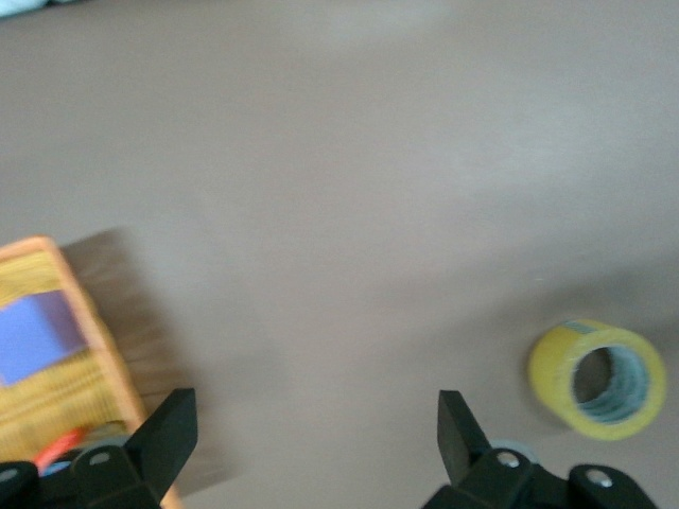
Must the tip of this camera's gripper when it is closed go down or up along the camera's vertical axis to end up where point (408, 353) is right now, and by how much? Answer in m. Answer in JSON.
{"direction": "down", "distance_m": 0.037}

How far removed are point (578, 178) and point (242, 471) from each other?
0.471 meters

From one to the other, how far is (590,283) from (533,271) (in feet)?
0.211

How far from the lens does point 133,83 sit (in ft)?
1.353

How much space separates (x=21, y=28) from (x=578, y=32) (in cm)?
56.5

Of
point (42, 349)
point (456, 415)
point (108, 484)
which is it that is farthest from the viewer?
point (42, 349)

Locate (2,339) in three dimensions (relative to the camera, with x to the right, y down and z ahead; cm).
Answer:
(-29.3, 7.0, 35.2)

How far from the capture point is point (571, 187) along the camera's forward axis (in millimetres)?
431

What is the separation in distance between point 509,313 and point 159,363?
0.370 meters

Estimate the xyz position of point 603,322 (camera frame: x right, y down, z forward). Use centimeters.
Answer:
(28.0, 6.9, 43.8)

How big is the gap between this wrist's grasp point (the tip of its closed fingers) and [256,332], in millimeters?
275

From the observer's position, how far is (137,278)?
41.9cm

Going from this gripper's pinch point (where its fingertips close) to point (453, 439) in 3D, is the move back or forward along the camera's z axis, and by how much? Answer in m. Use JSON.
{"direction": "back", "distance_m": 0.037}

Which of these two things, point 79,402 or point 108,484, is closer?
point 108,484

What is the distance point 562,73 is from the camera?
16.73 inches

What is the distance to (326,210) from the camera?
424mm

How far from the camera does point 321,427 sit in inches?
17.08

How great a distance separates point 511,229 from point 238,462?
1.245 ft

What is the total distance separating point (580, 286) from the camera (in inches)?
17.15

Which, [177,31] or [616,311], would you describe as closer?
[177,31]

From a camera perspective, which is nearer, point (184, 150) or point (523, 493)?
point (523, 493)

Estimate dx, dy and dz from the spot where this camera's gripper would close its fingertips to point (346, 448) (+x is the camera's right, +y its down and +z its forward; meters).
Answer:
(0.014, 0.139, 0.271)

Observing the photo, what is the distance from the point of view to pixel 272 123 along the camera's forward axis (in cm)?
41.8

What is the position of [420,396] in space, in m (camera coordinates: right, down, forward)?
(0.083, 0.146, 0.435)

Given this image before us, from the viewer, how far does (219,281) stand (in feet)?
1.388

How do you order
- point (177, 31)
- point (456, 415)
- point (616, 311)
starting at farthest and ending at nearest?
point (616, 311), point (177, 31), point (456, 415)

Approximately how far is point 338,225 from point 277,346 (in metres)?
0.141
